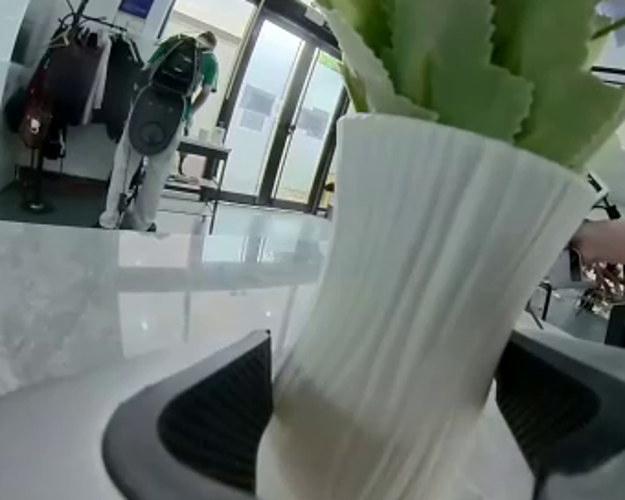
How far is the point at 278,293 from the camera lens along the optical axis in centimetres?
45.3

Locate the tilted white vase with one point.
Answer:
(410, 272)

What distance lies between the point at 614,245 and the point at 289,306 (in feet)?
1.44

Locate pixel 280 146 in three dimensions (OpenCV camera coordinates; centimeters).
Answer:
(-45.6, -133.1, 351.0)

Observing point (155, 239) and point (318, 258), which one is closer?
point (155, 239)

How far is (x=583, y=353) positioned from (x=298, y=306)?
37.8cm

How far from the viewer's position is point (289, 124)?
3.42m

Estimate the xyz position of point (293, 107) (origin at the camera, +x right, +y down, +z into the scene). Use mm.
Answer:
(-314, -1818, 3345)

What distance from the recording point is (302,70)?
124.40 inches

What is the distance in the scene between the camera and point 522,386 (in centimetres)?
8.5

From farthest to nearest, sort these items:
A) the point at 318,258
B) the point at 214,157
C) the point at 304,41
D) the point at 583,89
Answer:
the point at 304,41, the point at 214,157, the point at 318,258, the point at 583,89

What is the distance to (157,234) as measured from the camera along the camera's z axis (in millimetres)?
514

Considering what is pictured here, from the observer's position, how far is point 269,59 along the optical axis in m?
2.94

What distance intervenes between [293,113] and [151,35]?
1.86 metres

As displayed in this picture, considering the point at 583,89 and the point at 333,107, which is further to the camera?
the point at 333,107

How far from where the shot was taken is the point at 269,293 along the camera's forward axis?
44.5 cm

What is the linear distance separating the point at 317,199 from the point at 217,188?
192.0 cm

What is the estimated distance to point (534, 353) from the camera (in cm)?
7.8
